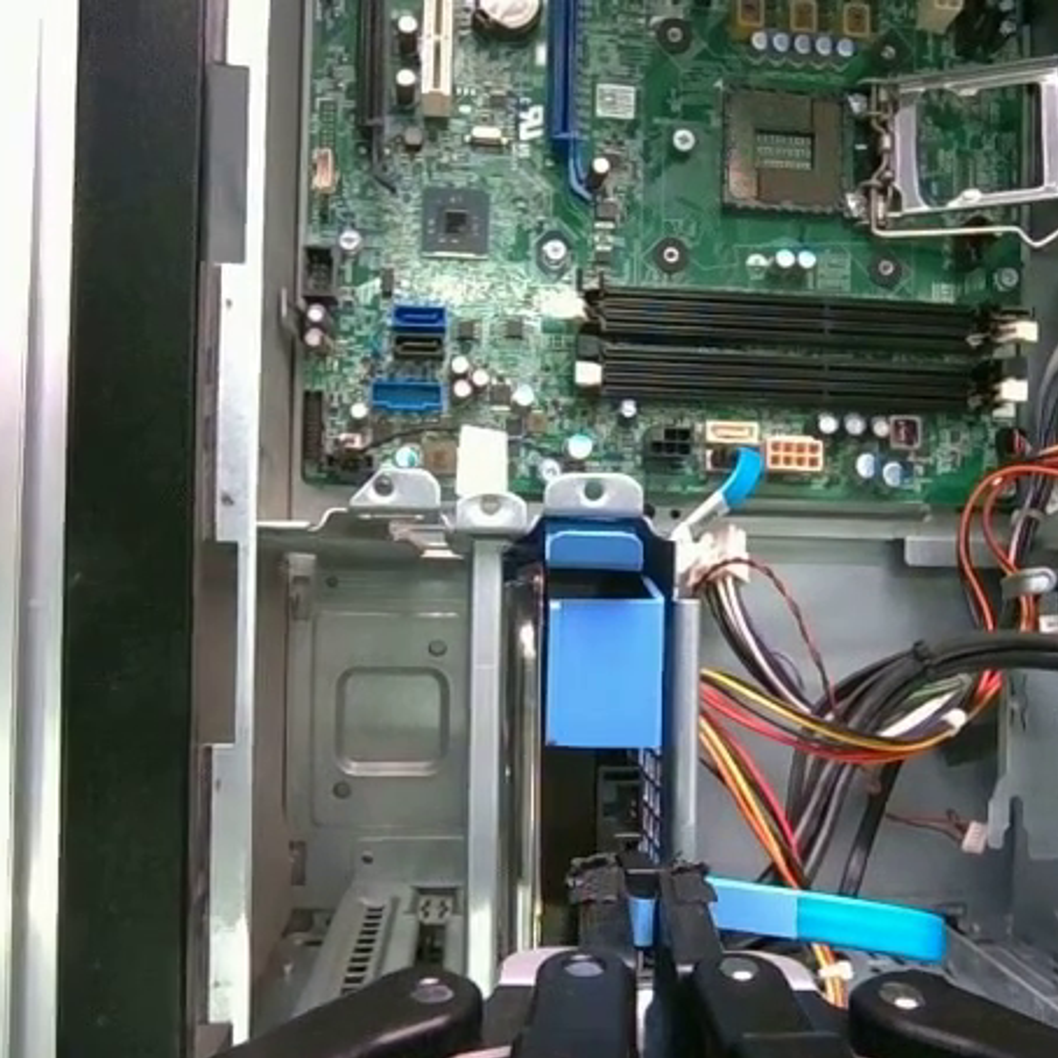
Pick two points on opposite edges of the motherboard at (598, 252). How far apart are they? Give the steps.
Actual span ≈ 24.3 cm
Edges: (304, 252), (1019, 252)
Apparent span = 1019 − 304 = 715 px
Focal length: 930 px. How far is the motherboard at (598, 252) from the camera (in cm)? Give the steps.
Depth = focal length × actual span ÷ apparent span = 930 × 24.3 ÷ 715 = 31.6 cm
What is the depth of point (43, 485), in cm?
30.4
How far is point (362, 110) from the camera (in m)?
0.296
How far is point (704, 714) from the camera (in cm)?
26.2
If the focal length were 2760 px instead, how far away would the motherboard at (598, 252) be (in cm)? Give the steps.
Depth = focal length × actual span ÷ apparent span = 2760 × 24.3 ÷ 715 = 93.8 cm
